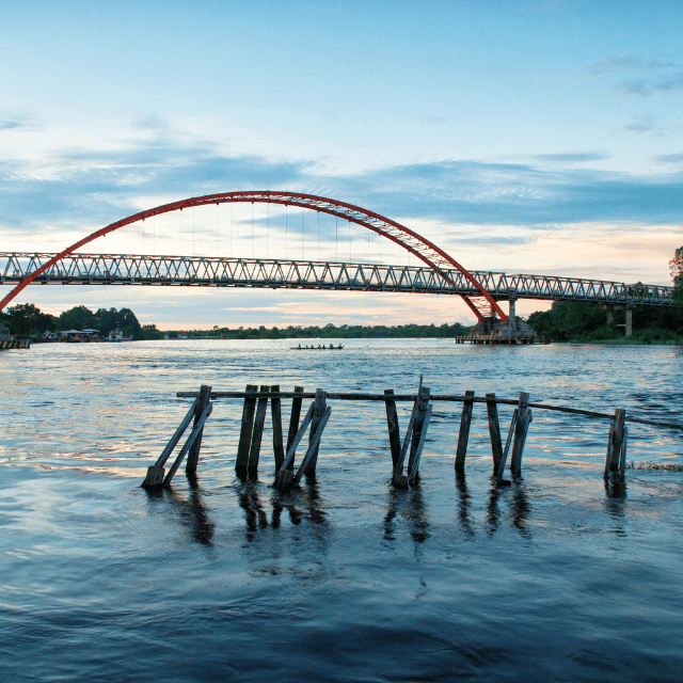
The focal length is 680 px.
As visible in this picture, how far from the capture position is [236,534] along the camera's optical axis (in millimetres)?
9477

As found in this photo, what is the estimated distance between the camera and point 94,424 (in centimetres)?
2259

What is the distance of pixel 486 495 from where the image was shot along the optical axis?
39.4ft

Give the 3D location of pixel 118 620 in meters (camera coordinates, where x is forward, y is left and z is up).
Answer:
(6.50, 2.14, -2.68)

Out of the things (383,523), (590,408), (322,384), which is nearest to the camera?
(383,523)

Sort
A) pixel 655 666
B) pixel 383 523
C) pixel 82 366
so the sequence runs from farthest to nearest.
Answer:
pixel 82 366, pixel 383 523, pixel 655 666

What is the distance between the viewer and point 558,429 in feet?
72.0

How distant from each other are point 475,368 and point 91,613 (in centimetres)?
5515

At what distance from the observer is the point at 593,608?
6879mm

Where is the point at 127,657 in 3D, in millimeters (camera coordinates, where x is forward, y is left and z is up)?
(5805, 1837, -2716)

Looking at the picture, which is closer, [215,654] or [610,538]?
[215,654]

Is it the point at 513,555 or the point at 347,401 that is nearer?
the point at 513,555

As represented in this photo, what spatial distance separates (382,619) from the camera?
662cm

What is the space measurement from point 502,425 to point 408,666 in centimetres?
1903

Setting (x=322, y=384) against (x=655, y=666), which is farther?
(x=322, y=384)

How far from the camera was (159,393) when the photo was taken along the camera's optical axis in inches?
1380

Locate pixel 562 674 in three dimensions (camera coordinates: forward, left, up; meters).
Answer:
(5.62, -1.84, -2.77)

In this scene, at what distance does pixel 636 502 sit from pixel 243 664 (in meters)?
8.14

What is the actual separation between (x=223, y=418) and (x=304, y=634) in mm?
18734

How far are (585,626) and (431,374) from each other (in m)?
45.3

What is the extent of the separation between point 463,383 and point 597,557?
1315 inches

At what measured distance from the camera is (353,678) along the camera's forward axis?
219 inches

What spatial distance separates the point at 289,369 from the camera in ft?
198
